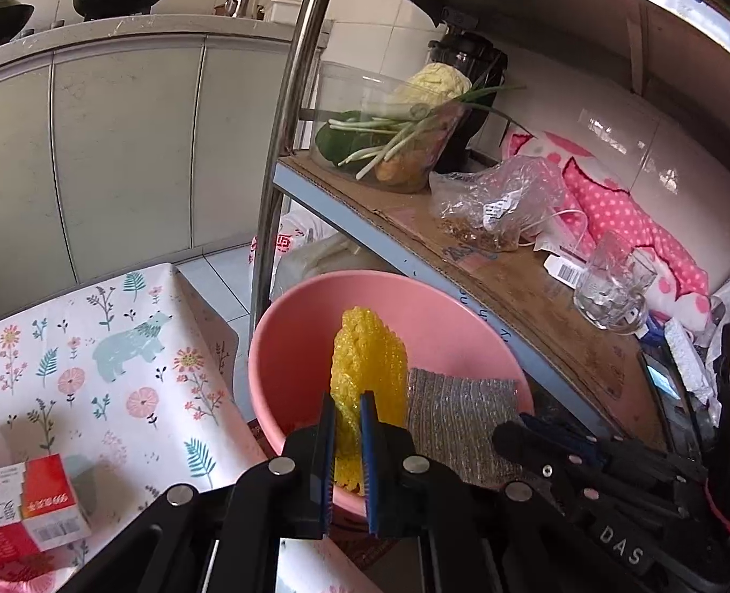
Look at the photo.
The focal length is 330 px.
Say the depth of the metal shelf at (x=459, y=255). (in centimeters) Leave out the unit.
33.4
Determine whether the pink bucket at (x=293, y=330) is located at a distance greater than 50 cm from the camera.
No
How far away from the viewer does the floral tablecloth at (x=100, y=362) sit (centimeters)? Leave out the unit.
16.6
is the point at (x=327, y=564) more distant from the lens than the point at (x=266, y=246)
No
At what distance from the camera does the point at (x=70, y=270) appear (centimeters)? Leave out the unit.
64.8
